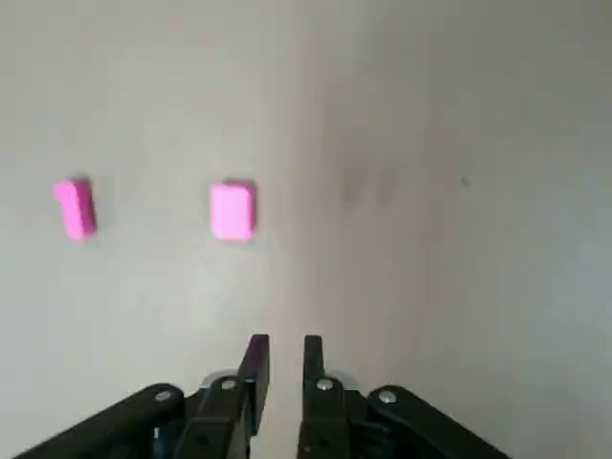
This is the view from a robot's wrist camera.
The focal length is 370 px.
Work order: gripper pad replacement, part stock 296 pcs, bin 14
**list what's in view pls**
Two small pink pieces on a plain pale surface, plus a pair of black gripper fingers with screws.

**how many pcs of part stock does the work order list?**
296 pcs

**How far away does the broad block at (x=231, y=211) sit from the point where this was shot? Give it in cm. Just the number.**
23.4

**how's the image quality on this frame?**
It's a bit soft and blurry, with uneven lighting and a brownish shadow around the middle.

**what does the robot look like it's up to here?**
It looks like a pick-up task, with the open gripper above a surface and nothing held yet.

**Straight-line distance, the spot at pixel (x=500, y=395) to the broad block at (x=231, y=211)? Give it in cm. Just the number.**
23.0

